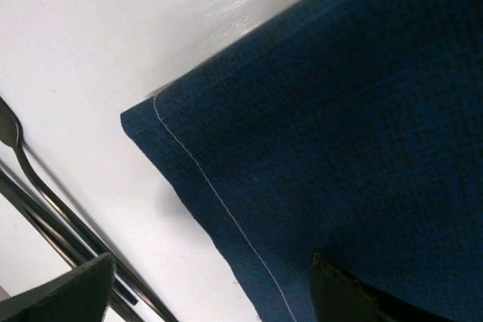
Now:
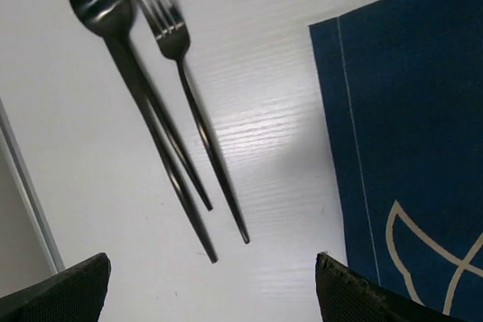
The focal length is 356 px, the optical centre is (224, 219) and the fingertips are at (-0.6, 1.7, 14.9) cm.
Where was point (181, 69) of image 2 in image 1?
[23, 155]
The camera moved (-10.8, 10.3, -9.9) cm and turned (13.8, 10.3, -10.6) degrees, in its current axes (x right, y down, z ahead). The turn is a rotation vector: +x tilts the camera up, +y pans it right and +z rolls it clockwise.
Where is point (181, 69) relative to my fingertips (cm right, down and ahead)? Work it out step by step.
Match in image 1: (23, 155)
Lens distortion: small
Corrected for the turn = (23, 155) rotated by (-13.8, -10.3, 10.6) degrees = (-55, 193)
Disparity in x = -55 - 181 = -236 px
Pixels from centre = -55 - 224 = -279 px
Depth = (focal length × move right - pixels from centre × move ahead) / disparity = (356 × (-10.8) - (-279) × (-9.9)) / (-236) = (-3844.8 - 2762.1) / (-236) = -6606.9 / (-236) = 28.0 cm
Right of the camera ≈ -3.4 cm
Down from the camera ≈ -12.0 cm
Offset = (right, down, depth) - fingertips = (-3.4, -12.0, 28.0) - (-0.6, 1.7, 14.9) = (-2.8, -13.7, 13.1) cm
Between the fingers? no
